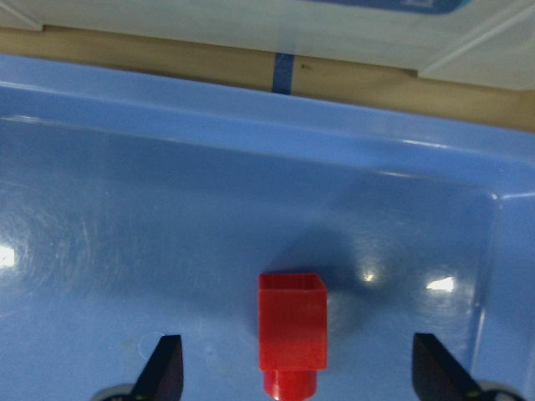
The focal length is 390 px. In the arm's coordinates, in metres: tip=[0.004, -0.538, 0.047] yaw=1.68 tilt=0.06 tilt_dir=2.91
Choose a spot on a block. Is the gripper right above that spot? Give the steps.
Block: at (290, 330)
Going straight down, the gripper lands at: (297, 330)
Offset right in the image ≈ -0.003 m
Offset up in the image ≈ 0.000 m
Image right, in the arm's axes = (cos(yaw), sin(yaw)) = (cos(1.68), sin(1.68)) = (-0.109, 0.994)
Image up, in the arm's axes = (-sin(yaw), cos(yaw)) = (-0.994, -0.109)
Move = offset right * image right + offset up * image up = -0.003 * (-0.109, 0.994) + 0.000 * (-0.994, -0.109) = (0.000, -0.003) m
Target = tip + move = (0.004, -0.538) + (0.000, -0.003) = (0.004, -0.541) m
Length of the move = sqrt(0.000^2 + (-0.003)^2) = 0.003 m
Lined up (within 0.02 m)? 0.003 < 0.02, so yes
